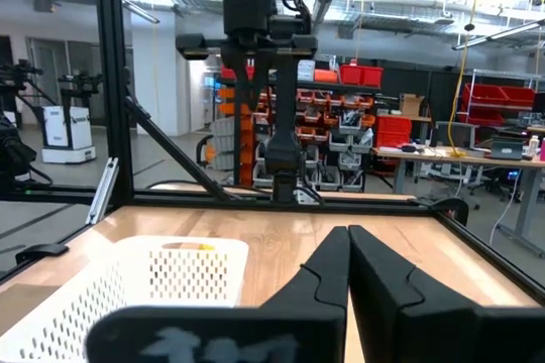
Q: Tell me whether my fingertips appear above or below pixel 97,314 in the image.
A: above
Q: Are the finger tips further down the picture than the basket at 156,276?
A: no
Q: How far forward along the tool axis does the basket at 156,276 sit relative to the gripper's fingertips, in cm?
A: 22.3 centimetres
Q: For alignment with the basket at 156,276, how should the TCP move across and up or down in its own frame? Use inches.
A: 7.7 inches left and 7.2 inches down
